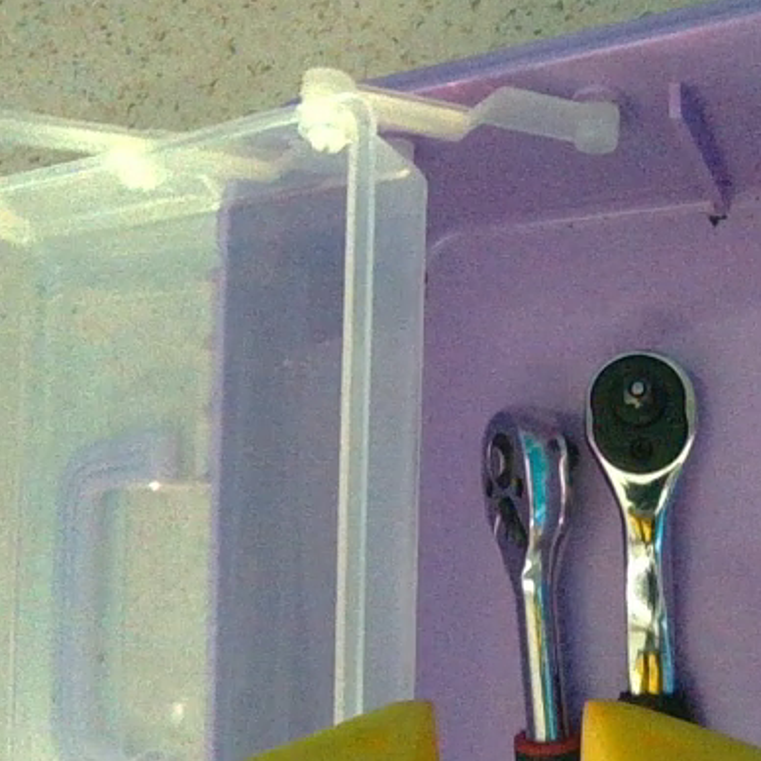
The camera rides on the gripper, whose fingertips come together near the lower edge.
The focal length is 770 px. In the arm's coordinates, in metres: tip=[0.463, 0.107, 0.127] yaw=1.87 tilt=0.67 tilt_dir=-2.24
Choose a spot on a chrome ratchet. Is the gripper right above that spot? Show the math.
Chrome ratchet: at (640, 516)
Spot straight below the gripper: (689, 621)
Offset right in the image ≈ -0.008 m
Offset up in the image ≈ 0.026 m
Image right, in the arm's axes = (cos(yaw), sin(yaw)) = (cos(1.87), sin(1.87)) = (-0.295, 0.956)
Image up, in the arm's axes = (-sin(yaw), cos(yaw)) = (-0.956, -0.295)
Move = offset right * image right + offset up * image up = -0.008 * (-0.295, 0.956) + 0.026 * (-0.956, -0.295) = (-0.022, -0.015) m
Goal = tip + move = (0.463, 0.107) + (-0.022, -0.015) = (0.441, 0.092) m
Length of the move = sqrt((-0.022)^2 + (-0.015)^2) = 0.027 m
Lined up (within 0.02 m)? 0.027 >= 0.02, so no
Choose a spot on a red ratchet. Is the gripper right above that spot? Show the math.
Red ratchet: at (528, 507)
Spot straight below the gripper: (689, 621)
Offset right in the image ≈ -0.033 m
Offset up in the image ≈ 0.029 m
Image right, in the arm's axes = (cos(yaw), sin(yaw)) = (cos(1.87), sin(1.87)) = (-0.295, 0.956)
Image up, in the arm's axes = (-sin(yaw), cos(yaw)) = (-0.956, -0.295)
Move = offset right * image right + offset up * image up = -0.033 * (-0.295, 0.956) + 0.029 * (-0.956, -0.295) = (-0.018, -0.040) m
Goal = tip + move = (0.463, 0.107) + (-0.018, -0.040) = (0.445, 0.067) m
Length of the move = sqrt((-0.018)^2 + (-0.040)^2) = 0.044 m
Lined up (within 0.02 m)? 0.044 >= 0.02, so no
